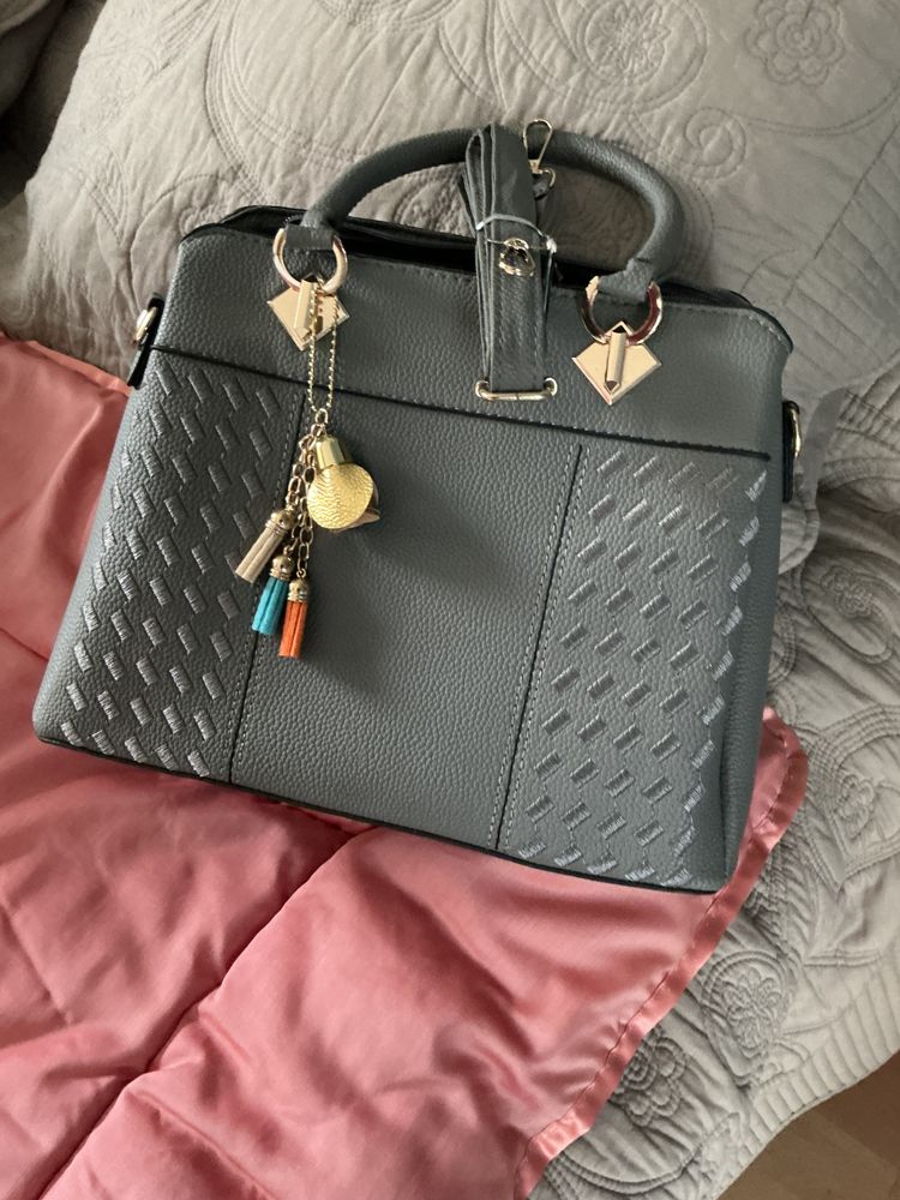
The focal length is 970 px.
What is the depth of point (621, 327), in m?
0.431
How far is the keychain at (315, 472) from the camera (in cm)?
45.0
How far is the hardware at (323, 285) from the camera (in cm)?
45.8
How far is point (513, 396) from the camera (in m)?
0.440
